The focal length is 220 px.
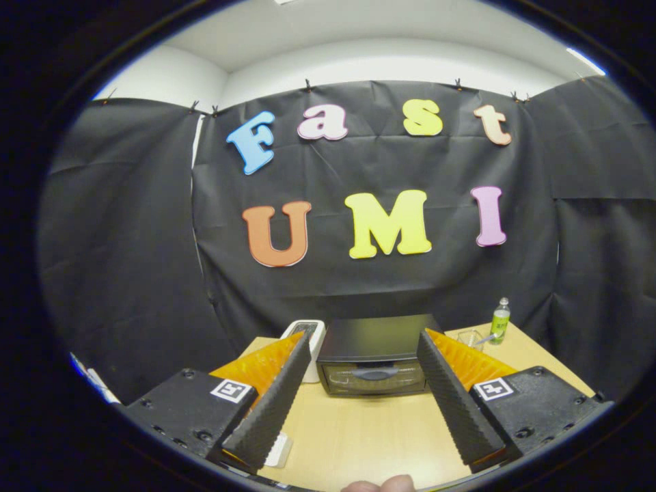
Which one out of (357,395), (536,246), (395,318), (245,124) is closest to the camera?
(357,395)

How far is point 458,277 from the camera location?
2.713 feet

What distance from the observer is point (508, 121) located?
712 mm

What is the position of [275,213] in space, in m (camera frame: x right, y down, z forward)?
(-0.236, -0.163, 0.962)

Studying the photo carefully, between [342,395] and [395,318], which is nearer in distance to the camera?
[342,395]

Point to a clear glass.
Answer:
[468, 339]

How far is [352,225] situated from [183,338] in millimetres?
996

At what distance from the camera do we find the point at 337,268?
36.23 inches

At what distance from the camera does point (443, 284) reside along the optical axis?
837 mm

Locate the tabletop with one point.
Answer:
[365, 430]

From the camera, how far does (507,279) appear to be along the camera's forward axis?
0.783 m

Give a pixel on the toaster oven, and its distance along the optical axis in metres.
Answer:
(372, 355), 0.432 metres

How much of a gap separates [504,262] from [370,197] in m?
0.709

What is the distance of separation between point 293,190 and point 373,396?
0.927 metres

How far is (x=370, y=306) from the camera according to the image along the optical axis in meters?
0.892

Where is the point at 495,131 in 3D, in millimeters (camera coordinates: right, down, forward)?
(806, -695, 748)

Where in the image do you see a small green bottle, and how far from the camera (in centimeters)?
[501, 320], 51.6 centimeters

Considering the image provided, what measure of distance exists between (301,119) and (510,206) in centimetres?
110.6

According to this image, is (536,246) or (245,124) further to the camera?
(245,124)

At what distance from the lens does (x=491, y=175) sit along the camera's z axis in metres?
0.788

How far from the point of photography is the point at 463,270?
82.0 cm
